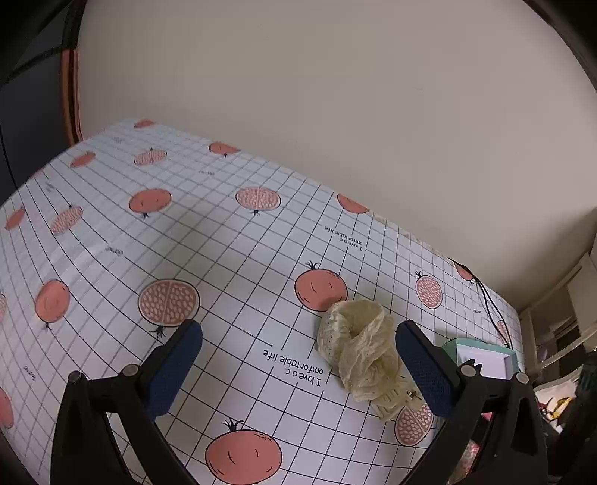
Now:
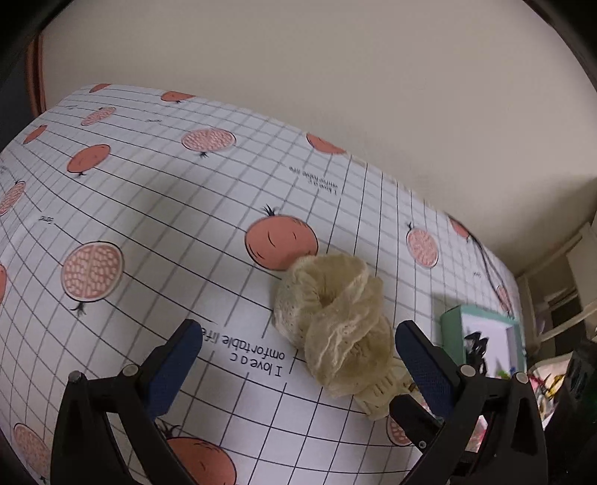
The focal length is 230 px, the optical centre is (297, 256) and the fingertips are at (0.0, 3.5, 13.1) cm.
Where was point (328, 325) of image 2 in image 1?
[356, 348]
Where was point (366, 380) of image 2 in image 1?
[380, 390]
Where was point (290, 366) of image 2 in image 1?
[326, 379]
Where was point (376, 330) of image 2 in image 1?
[388, 355]
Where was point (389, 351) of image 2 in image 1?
[397, 370]
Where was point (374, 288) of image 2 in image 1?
[387, 325]
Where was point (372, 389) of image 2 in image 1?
[384, 398]
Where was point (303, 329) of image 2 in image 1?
[338, 352]
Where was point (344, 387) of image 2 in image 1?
[364, 394]
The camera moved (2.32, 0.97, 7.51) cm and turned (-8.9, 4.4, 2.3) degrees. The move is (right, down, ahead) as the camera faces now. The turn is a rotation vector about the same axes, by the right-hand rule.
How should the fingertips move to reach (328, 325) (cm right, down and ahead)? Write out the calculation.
Match in image 1: (356, 348)
Lens distortion: too large to triangulate
Estimated depth: about 14.2 cm
Right of the camera: about 2.0 cm
Down from the camera: about 4.5 cm
From the fingertips = (right, down, depth) - fingertips = (2.0, 4.5, 14.2) - (0.0, 3.5, 13.1) = (2.0, 1.0, 1.1) cm
If I closed now, would that point be between the fingertips? maybe
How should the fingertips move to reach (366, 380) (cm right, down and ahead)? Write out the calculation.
Match in image 1: (380, 390)
Lens distortion: too large to triangulate
Estimated depth: about 14.7 cm
Right of the camera: about 5.1 cm
Down from the camera: about 9.2 cm
From the fingertips = (right, down, depth) - fingertips = (5.1, 9.2, 14.7) - (0.0, 3.5, 13.1) = (5.1, 5.7, 1.6) cm
If I closed now, would that point be between the fingertips? no
